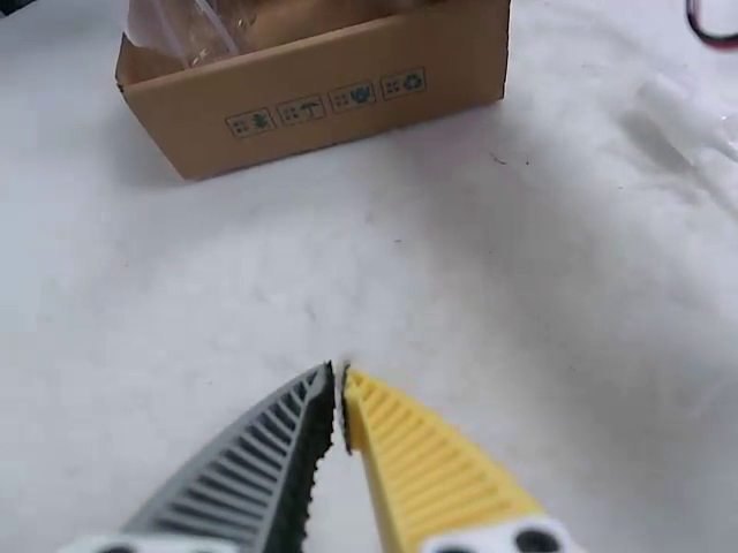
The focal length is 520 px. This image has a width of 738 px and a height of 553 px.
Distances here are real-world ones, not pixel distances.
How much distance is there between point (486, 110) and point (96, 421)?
0.228 metres

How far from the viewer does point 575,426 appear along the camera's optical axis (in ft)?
0.571

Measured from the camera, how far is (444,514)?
0.279ft

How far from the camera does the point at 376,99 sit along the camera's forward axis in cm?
25.2

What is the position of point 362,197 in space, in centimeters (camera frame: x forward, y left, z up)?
(25.2, 0.4, 3.9)

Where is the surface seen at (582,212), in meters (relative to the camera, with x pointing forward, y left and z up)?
(0.215, -0.087, 0.027)

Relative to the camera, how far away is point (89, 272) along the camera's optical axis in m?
0.269

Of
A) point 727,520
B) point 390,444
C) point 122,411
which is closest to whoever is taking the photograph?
point 390,444

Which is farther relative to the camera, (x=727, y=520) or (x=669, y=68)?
(x=669, y=68)

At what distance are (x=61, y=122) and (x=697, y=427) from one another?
1.270ft

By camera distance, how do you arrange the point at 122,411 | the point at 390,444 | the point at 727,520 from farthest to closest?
the point at 122,411, the point at 727,520, the point at 390,444

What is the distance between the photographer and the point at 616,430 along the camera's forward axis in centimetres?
17.1

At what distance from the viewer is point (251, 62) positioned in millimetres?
231

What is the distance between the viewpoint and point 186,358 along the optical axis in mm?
229

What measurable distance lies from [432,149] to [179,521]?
0.685ft

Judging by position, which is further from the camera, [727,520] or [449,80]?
[449,80]

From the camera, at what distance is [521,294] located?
0.667 ft

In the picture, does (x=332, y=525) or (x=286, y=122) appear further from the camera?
(x=286, y=122)

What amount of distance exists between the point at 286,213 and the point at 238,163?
45mm

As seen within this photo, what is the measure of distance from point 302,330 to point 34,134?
26.0 cm

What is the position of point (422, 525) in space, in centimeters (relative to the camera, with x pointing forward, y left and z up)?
(8.4, -0.8, -4.0)

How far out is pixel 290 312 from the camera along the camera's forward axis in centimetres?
22.8
